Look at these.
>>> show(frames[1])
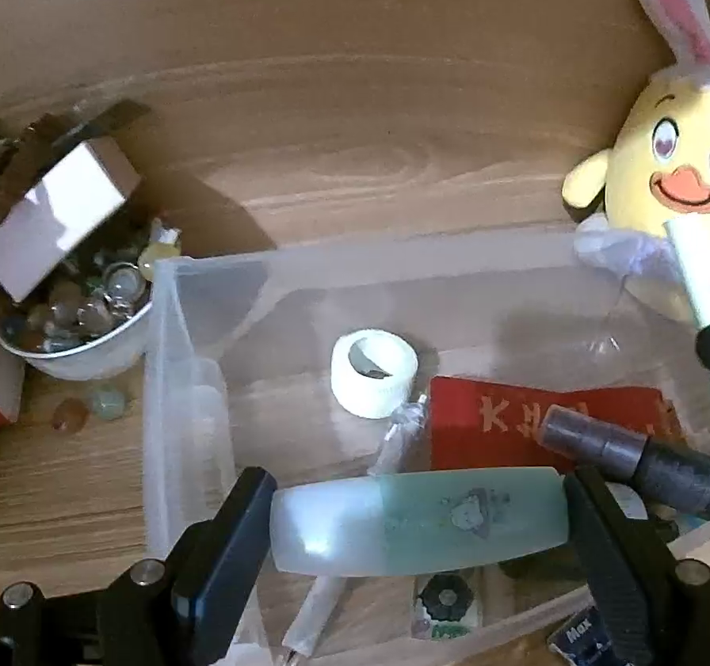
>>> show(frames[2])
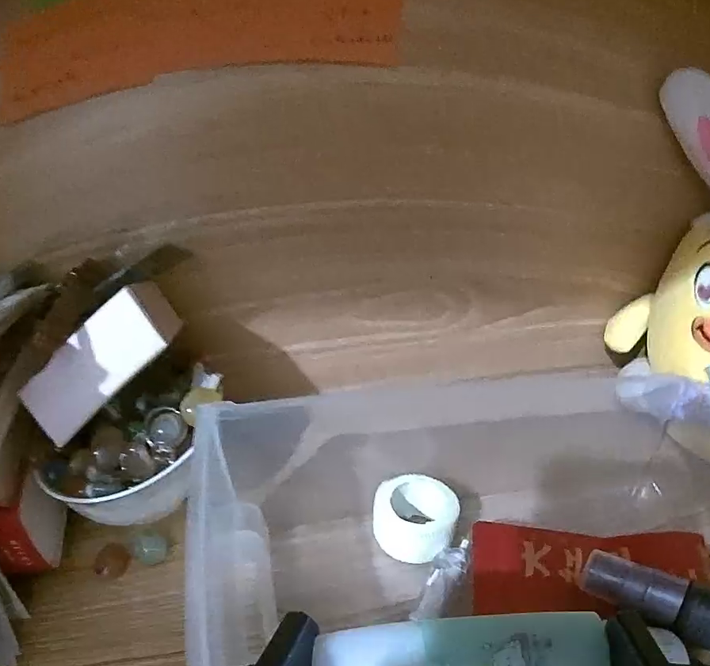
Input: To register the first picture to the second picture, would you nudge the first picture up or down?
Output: Down
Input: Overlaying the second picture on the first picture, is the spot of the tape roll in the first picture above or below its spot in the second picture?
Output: Above
